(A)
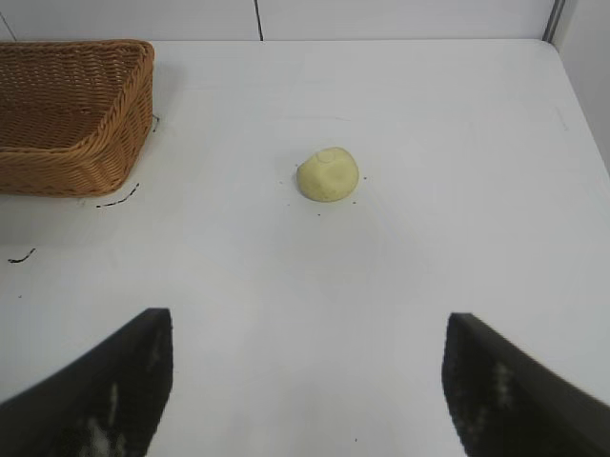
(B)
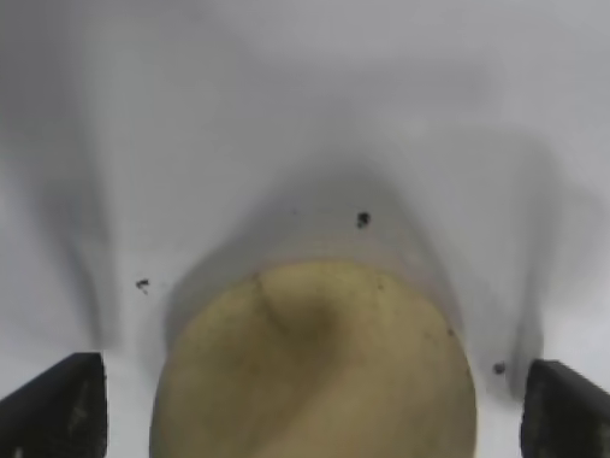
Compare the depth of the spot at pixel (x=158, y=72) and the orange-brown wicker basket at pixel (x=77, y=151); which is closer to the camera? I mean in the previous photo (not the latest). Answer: Looks like the orange-brown wicker basket at pixel (x=77, y=151).
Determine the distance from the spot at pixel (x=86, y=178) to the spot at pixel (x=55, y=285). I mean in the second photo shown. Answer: It's about 26 mm.
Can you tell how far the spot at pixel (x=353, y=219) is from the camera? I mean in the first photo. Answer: Maybe 479 mm.
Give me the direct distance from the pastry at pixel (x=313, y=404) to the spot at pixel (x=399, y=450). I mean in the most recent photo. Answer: Best guess: 17 mm.
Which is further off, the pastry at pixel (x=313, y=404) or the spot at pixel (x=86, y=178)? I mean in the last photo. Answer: I think the spot at pixel (x=86, y=178).
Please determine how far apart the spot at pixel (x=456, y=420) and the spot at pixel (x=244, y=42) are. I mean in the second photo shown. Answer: roughly 83 mm
